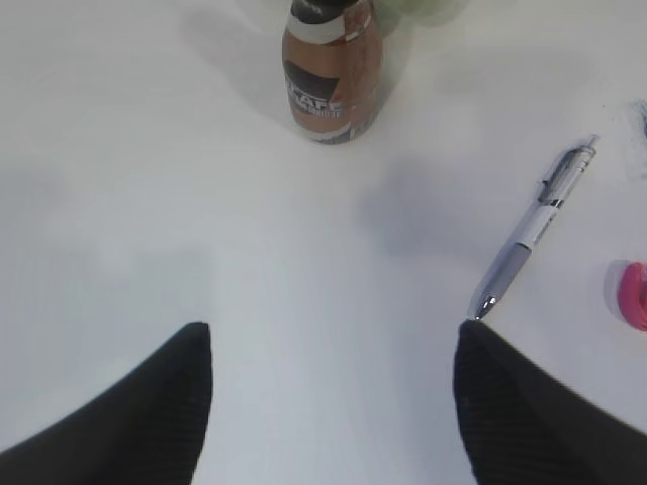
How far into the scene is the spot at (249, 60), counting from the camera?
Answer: 36.3 centimeters from the camera.
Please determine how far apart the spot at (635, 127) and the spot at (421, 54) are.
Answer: roughly 15.6 centimeters
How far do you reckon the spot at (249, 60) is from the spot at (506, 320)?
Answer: I get 25.3 centimeters.
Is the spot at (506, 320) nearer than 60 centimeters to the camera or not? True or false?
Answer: true
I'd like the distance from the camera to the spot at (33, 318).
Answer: I'd estimate 32.4 centimeters.
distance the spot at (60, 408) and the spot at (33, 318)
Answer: Somewhere around 6.0 centimeters.
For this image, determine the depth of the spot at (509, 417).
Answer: About 9.0 centimeters.
